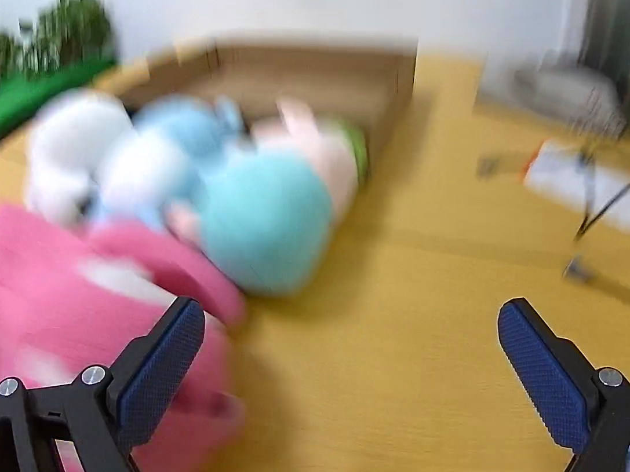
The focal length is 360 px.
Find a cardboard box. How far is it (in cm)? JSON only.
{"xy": [357, 82], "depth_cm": 61.1}
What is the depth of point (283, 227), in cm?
22.2
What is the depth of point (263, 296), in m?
0.264
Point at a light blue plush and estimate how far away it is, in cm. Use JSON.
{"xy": [264, 210], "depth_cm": 22.1}
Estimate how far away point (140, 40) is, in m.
1.087
